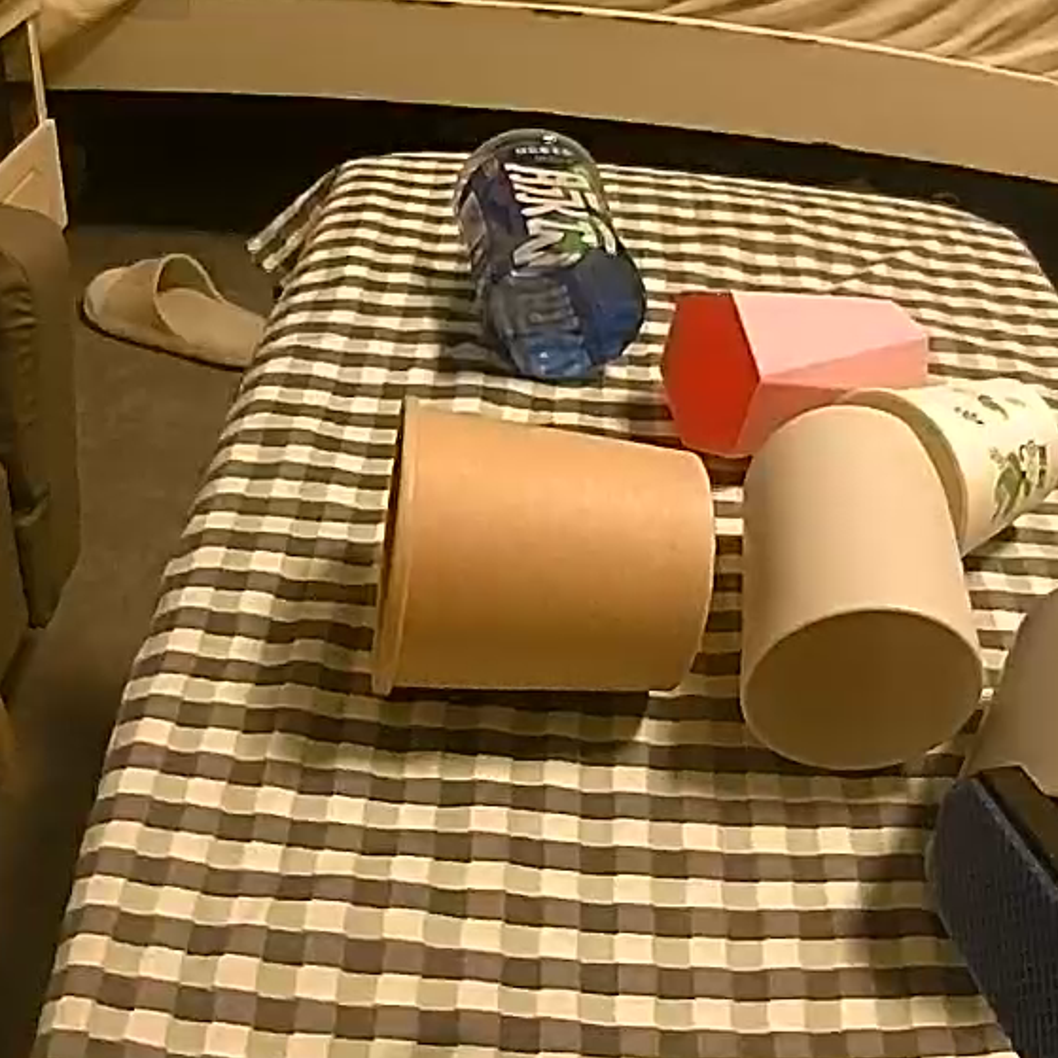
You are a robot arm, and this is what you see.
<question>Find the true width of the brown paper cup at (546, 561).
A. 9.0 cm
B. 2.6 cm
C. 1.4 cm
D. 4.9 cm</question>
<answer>A. 9.0 cm</answer>
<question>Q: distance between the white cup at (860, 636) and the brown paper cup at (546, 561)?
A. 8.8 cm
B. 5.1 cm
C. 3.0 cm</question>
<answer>A. 8.8 cm</answer>
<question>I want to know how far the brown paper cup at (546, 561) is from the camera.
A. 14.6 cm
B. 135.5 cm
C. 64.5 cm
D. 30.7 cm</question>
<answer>D. 30.7 cm</answer>
